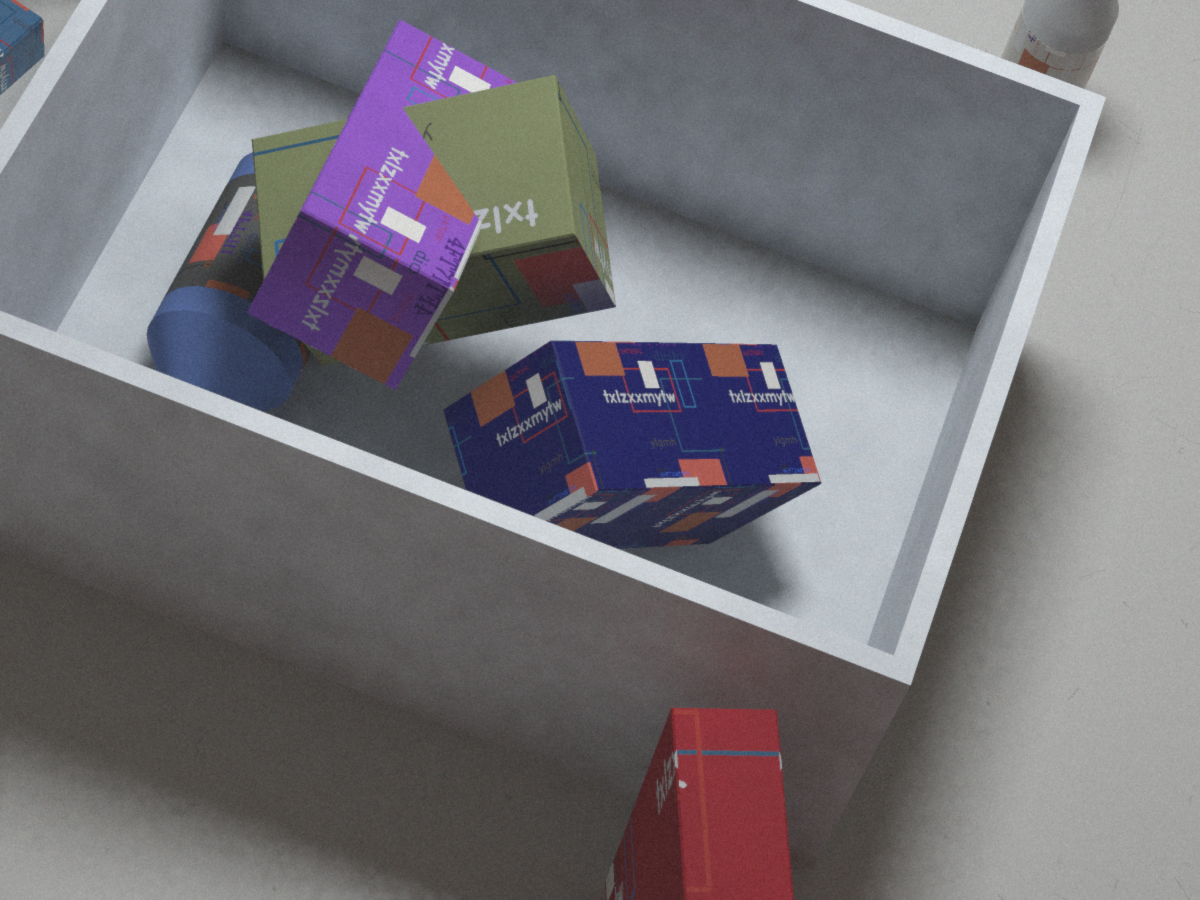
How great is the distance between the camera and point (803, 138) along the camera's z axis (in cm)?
125.1

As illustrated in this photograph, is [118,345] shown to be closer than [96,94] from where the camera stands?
No

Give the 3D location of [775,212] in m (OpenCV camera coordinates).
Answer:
(0.081, -0.110, 1.299)

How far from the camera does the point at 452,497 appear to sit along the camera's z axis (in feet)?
3.38

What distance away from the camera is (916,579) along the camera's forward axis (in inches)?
41.71

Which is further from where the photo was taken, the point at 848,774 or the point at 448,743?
the point at 448,743

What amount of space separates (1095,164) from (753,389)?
293mm

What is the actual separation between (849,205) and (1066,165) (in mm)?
144

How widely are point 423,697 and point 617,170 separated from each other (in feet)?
0.96

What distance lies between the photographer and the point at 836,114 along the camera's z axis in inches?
48.44

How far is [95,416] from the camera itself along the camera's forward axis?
1065 millimetres

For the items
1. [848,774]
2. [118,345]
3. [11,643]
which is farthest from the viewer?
[118,345]

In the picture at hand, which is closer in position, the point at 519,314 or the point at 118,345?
the point at 519,314

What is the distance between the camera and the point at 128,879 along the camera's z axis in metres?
1.12

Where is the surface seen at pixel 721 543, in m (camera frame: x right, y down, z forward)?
(0.053, 0.041, 1.233)

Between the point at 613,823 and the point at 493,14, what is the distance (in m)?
0.36

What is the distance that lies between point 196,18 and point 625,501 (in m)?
0.33

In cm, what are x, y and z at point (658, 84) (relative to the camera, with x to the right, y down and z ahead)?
(2.6, -16.3, 125.5)

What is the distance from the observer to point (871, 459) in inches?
49.91

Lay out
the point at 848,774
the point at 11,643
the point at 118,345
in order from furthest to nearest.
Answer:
1. the point at 118,345
2. the point at 11,643
3. the point at 848,774

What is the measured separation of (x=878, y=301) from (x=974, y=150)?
11.8 centimetres

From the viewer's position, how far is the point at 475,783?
3.804 ft

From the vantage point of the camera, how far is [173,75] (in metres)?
1.27
